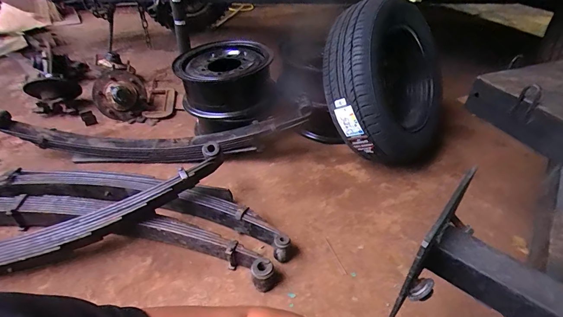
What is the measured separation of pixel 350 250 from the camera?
105.7 cm

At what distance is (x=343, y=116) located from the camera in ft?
3.678

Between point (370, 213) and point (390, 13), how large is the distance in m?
0.703

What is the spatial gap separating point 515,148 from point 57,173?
1.905 m

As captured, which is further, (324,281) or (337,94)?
(337,94)

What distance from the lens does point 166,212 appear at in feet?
3.581

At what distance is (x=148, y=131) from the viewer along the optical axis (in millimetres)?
1502

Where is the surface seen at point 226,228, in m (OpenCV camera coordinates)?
(-0.184, 0.232, 1.075)

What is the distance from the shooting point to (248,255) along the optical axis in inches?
36.63

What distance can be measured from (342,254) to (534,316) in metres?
0.707

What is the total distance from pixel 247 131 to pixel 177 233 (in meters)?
0.485

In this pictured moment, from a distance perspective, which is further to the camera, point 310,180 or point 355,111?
point 310,180

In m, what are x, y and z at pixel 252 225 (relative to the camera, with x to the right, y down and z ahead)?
(-0.091, 0.212, 1.019)

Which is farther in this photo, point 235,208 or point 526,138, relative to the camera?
point 235,208

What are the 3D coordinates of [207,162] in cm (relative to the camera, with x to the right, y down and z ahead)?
(-22.9, 1.1, 100.1)

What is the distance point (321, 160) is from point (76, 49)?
1830mm

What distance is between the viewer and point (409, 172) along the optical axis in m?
1.370

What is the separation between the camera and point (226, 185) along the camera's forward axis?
1.242 m

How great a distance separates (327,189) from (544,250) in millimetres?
732

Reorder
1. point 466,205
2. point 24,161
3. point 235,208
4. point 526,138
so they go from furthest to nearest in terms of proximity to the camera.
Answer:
point 24,161, point 466,205, point 235,208, point 526,138

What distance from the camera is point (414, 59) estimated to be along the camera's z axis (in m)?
1.264

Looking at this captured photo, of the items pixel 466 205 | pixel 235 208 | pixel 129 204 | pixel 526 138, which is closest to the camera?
pixel 526 138

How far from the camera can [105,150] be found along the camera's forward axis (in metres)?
1.279
